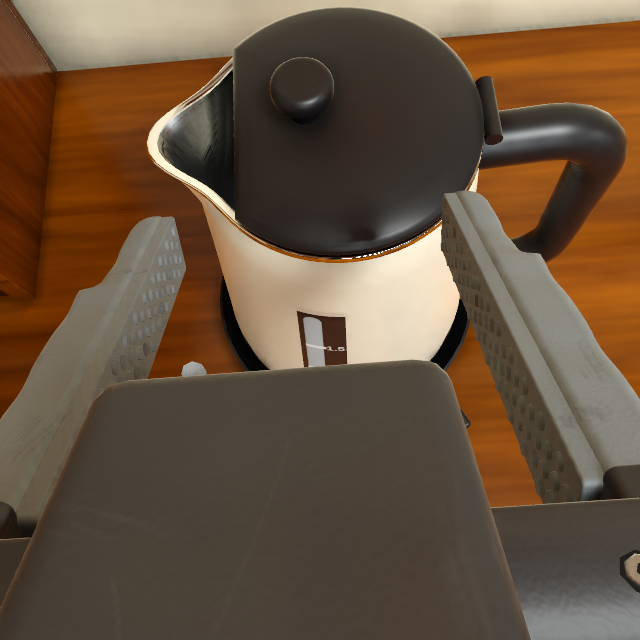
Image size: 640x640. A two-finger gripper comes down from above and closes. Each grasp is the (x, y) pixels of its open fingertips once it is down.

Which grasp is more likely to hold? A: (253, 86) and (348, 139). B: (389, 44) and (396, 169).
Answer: A

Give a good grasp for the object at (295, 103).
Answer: [[245, 114], [362, 99]]

